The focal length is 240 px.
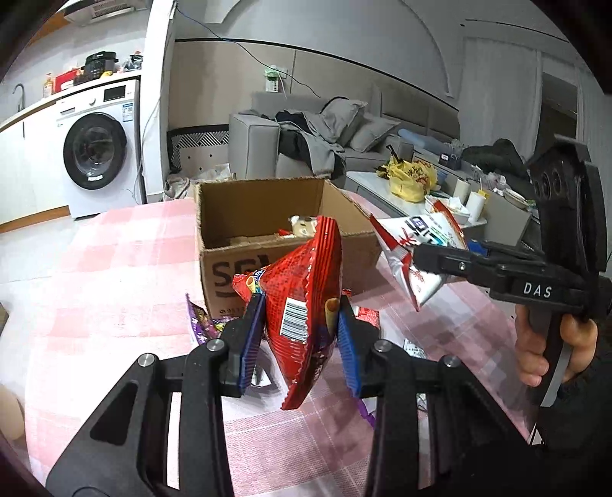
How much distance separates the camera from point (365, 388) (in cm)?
6.1

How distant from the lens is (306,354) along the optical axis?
0.317ft

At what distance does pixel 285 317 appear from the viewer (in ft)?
0.339

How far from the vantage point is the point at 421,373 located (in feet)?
0.202

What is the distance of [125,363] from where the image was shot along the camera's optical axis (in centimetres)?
21.9

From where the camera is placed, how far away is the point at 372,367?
0.067 meters

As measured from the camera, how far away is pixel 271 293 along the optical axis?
112mm

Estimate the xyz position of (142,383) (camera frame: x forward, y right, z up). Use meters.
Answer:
(0.049, -0.047, -0.043)

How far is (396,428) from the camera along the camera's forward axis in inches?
1.65

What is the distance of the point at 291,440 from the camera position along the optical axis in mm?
188

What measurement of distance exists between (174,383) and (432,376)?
8.3 centimetres

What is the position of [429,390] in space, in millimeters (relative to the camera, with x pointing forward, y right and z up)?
(58, 43, -49)

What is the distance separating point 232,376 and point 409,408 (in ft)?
0.176

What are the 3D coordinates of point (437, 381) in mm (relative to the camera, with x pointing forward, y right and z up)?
(57, 44, -45)
